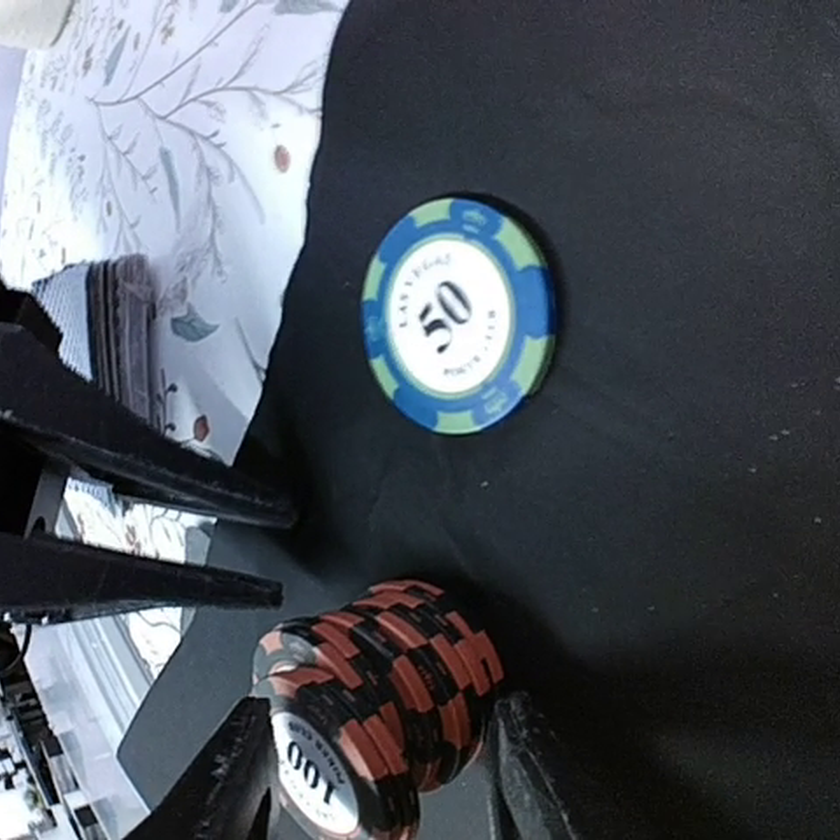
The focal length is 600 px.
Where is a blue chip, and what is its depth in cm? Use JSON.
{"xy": [459, 287], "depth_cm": 9.5}
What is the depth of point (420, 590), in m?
0.11
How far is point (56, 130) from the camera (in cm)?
28.8
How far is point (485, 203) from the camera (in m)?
0.09
